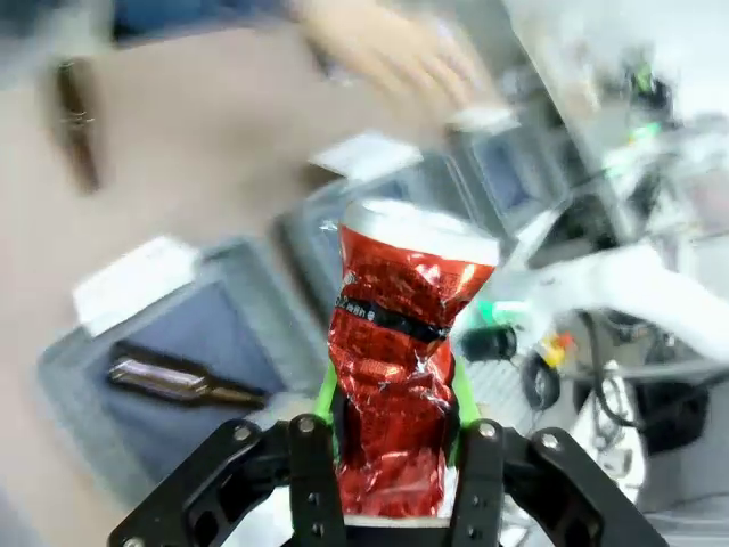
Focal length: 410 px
Seen from the camera, which is farther off, the point at (39,125) or the red dented metal can at (404,343)?

The point at (39,125)

The point at (537,16) — depth? Give it in centimetres.

160.6 centimeters

What's the distance from my viewpoint to the point at (245,35)? Give it in centimetres.

58.6 centimeters

Let me check the distance from the red dented metal can at (404,343) to the point at (685,241). Give it in centimetres.

288.5 centimeters

Who is nearer to the camera, the point at (107,442) or the point at (416,329)?

The point at (416,329)

Compute the depth of the point at (556,272) in camera coordinates. Give it in centimetres.

86.0 centimeters

Tell me the distance between the point at (39,125) and the point at (416,329). Give it in centimetres.

56.6 centimeters

distance the point at (245,35) and the point at (107,442)
Give it in centimetres.

63.1 centimeters

